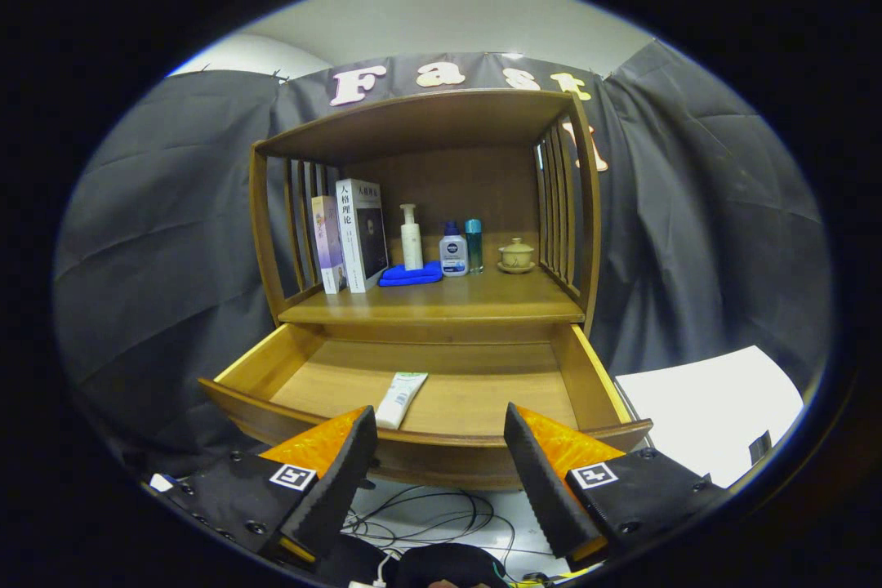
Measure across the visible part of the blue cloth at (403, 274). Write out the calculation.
Real size ≈ 12.5 cm
Opposite edges: (381, 277), (441, 270)
Apparent size = √((441 − 381)² + (277 − 270)²) = 60 px
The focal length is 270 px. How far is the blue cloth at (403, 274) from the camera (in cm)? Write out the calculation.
Distance from the camera = focal length × real size / apparent size = 270 × 12.5 / 60 = 56.2 cm
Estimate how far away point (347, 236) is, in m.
0.480
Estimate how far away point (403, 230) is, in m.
0.575
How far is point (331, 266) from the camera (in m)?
0.506
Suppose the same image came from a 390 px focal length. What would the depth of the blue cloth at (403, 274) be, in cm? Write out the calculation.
Distance from the camera = focal length × real size / apparent size = 390 × 12.5 / 60 = 81.2 cm
